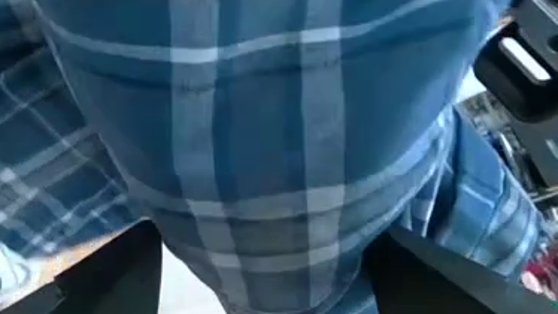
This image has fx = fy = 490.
Q: How far from the spot at pixel (x=343, y=311) is the hanging plaid cloth at (x=242, y=142) (cm)? A rough figure will do. Just the number.
A: 5
Q: does the camera sit more than 14 cm from the hanging plaid cloth at (x=242, y=142)
A: Nope.
Q: does the spot at pixel (x=330, y=17) exceed 20 cm in distance from the camera
A: Nope.
